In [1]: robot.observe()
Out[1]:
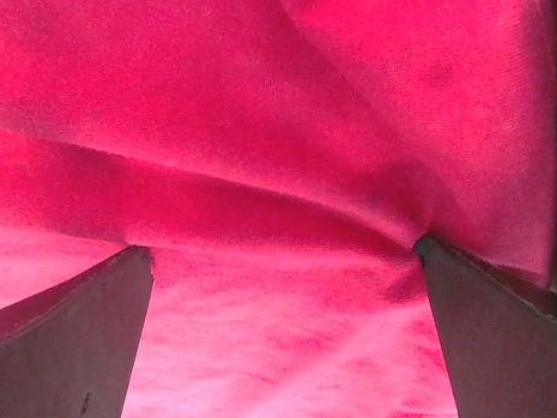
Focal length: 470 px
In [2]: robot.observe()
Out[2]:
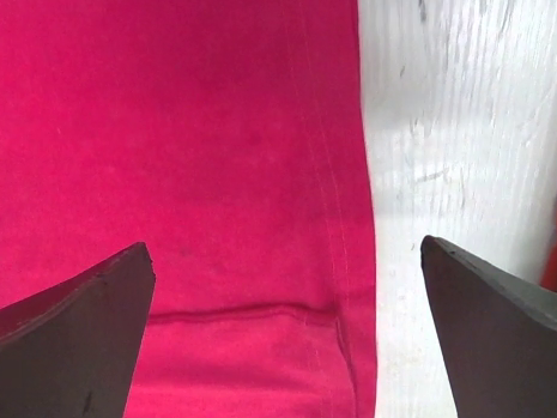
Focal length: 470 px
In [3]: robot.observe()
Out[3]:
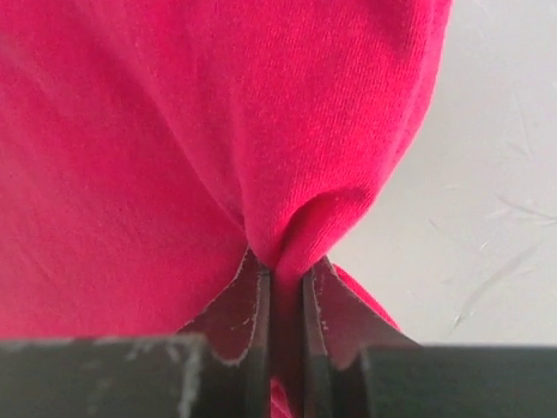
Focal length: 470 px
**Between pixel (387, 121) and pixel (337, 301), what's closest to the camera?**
Pixel (337, 301).

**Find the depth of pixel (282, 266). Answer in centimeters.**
12.3 cm.

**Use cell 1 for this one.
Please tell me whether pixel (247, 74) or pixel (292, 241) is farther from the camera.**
Pixel (292, 241).

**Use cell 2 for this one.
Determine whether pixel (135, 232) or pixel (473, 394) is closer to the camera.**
Pixel (473, 394).

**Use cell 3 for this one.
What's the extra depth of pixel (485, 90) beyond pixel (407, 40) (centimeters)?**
26.7 cm.

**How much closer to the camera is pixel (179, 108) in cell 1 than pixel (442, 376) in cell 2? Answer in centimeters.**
14.1 cm.

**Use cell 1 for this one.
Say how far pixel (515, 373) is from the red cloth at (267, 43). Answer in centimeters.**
8.5 cm.

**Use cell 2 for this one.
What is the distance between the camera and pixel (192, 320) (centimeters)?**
24.6 cm.

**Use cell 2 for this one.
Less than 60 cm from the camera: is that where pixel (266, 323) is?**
Yes.

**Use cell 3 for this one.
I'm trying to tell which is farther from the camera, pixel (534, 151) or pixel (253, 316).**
Pixel (534, 151).

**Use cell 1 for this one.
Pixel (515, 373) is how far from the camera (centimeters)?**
8.9 cm.

